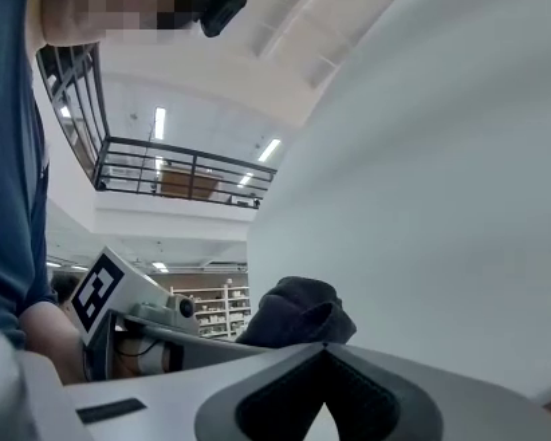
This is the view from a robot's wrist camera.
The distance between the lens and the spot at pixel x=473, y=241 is 230 millimeters.
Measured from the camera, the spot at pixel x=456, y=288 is 242 millimeters away.
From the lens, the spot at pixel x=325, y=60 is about 3823 millimeters away.
